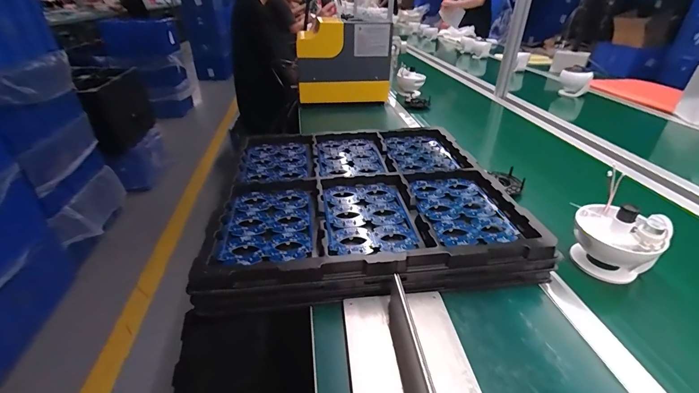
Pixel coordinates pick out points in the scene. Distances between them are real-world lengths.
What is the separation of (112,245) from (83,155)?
0.443 metres

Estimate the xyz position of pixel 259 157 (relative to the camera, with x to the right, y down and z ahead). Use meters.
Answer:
(-0.206, -0.088, 0.775)

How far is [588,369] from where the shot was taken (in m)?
0.410

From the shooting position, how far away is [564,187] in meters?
1.420

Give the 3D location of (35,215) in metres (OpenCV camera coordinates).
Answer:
(-1.168, 0.073, 1.266)

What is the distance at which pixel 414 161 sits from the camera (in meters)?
0.769

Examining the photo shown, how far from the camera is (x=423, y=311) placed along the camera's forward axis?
1.496ft

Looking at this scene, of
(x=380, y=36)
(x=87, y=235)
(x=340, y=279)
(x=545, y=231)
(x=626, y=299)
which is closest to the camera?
(x=340, y=279)

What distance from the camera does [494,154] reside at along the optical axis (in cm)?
154.5

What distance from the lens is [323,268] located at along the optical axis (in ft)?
1.517

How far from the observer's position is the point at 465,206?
24.38 inches

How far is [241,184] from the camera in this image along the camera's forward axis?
0.661 m

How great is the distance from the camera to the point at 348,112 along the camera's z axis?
1.272 meters

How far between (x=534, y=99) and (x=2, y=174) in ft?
7.984

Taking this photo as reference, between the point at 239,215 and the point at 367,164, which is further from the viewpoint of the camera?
the point at 367,164

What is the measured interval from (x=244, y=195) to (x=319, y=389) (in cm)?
37.0

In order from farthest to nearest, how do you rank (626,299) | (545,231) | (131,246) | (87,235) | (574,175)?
(131,246) → (87,235) → (574,175) → (626,299) → (545,231)

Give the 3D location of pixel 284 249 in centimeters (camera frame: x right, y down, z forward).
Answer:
(-9.7, 8.1, 51.1)

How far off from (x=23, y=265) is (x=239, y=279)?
3.970 feet

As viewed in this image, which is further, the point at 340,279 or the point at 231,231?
the point at 231,231

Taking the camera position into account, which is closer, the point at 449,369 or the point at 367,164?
the point at 449,369

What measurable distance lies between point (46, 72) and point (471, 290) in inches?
66.32

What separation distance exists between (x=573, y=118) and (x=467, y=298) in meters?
1.418
